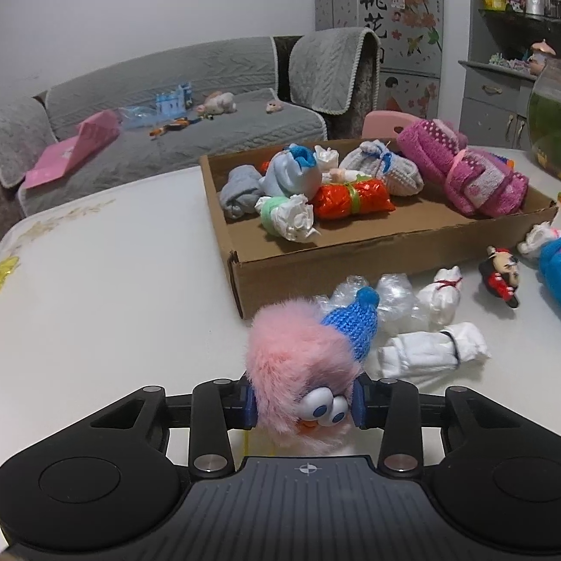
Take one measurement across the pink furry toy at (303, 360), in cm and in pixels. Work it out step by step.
Physical span ≈ 4.4 cm
Edge pixels: (248, 345), (357, 375)
Span in the image = √((357 - 248)² + (375 - 345)²) = 113 px
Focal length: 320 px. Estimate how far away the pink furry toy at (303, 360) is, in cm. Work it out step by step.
Distance = focal length · physical span / span in the image = 320 · 4.4 / 113 = 12.5 cm
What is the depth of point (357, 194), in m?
0.281
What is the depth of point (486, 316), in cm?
20.7
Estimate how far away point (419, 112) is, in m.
1.333
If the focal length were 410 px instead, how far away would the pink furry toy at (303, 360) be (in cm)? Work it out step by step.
Distance = focal length · physical span / span in the image = 410 · 4.4 / 113 = 16.0 cm
